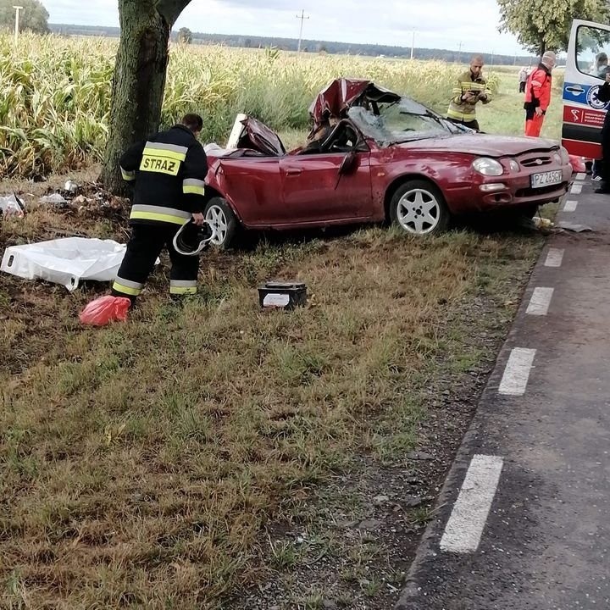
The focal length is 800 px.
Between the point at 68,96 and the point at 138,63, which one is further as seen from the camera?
the point at 68,96

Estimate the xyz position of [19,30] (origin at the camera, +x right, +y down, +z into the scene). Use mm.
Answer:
(-6330, -6086, 17719)

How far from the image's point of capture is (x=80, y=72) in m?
13.1

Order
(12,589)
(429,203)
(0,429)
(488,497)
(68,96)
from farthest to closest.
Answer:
(68,96)
(429,203)
(0,429)
(488,497)
(12,589)

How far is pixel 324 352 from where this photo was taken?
17.0 ft

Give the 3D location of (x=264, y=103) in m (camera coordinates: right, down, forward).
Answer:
(-0.82, -4.11, 16.36)

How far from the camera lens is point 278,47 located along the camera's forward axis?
22109 mm

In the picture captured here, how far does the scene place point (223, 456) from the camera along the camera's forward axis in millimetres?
3889

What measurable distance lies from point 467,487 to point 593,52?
10.6m

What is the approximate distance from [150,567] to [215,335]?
8.82ft

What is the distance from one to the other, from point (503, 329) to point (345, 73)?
17.9 m

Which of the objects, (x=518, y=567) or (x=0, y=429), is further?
(x=0, y=429)

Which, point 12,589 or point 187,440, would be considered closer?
point 12,589

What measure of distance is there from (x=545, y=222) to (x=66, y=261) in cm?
499

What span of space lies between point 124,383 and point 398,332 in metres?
1.85

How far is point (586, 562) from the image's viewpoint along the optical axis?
3068 millimetres

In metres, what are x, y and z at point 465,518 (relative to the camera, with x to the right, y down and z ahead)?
(0.67, 0.90, 3.36)

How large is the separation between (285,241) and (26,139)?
5.29 meters

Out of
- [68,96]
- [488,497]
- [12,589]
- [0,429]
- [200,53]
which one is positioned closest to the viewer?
[12,589]

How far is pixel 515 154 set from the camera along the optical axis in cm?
753

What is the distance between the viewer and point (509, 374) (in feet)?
15.9

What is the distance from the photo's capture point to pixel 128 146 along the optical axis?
931 centimetres

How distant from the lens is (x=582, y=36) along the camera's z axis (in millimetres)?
12398
